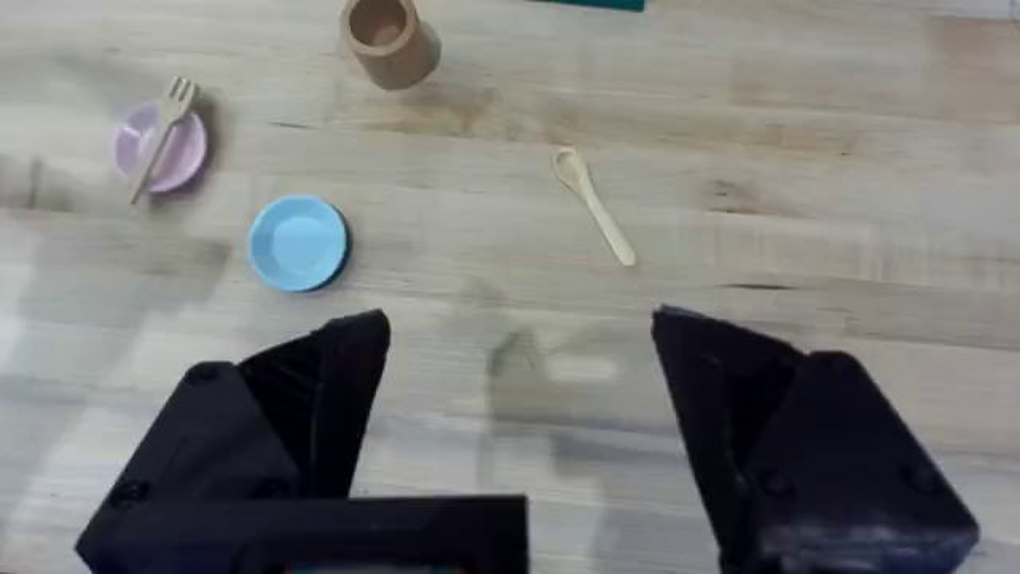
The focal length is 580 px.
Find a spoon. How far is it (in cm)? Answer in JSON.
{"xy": [595, 203], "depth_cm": 46.9}
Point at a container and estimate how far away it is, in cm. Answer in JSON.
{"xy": [388, 39], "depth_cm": 47.0}
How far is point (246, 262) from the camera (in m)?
0.477
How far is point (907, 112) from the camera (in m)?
0.476
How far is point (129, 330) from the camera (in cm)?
47.3
